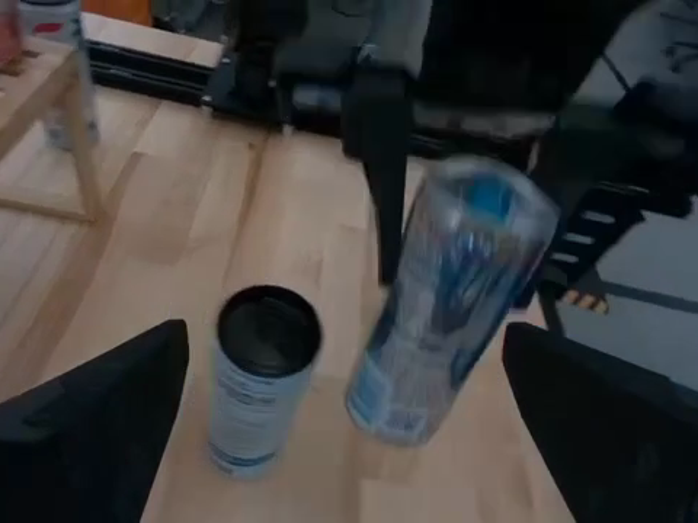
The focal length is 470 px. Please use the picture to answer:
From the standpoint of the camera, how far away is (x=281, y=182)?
554 millimetres

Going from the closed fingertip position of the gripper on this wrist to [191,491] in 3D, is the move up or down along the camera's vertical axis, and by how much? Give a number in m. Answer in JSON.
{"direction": "down", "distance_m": 0.139}

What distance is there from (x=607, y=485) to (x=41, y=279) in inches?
17.16

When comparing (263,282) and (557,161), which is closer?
(557,161)

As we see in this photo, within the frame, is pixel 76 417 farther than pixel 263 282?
No

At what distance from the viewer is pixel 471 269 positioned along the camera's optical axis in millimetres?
174

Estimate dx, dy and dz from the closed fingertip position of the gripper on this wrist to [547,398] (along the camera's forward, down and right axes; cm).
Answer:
(-1.5, 0.7, 3.7)

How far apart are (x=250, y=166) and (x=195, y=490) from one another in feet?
1.197

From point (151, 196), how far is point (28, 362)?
20.8 cm

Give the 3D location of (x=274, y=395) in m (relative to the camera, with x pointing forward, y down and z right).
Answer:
(0.225, 0.065, -0.036)

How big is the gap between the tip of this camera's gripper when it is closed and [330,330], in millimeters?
328

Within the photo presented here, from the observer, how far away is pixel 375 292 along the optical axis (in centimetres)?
48.0

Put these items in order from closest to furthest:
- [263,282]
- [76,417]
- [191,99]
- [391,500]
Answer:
[76,417], [391,500], [263,282], [191,99]

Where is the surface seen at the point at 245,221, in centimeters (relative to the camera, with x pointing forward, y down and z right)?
(49.7, -4.3, -11.2)

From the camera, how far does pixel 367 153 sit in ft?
0.648

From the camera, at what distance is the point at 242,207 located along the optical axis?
0.510 m

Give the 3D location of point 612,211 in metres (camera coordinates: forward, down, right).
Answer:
(0.720, -0.074, 0.387)

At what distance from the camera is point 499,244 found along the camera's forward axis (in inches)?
6.56

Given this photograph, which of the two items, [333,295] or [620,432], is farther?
[333,295]

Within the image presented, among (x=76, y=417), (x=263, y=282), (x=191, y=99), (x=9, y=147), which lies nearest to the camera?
(x=76, y=417)

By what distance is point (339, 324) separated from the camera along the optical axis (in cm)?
44.2

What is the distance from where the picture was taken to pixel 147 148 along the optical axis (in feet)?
1.746

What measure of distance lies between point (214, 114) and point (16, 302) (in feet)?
1.121

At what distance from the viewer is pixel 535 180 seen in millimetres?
199

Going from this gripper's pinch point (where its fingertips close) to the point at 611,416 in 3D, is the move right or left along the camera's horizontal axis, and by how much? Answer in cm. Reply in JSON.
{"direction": "right", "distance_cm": 4.0}

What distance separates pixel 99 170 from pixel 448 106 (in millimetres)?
421

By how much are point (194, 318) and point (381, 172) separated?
0.268 m
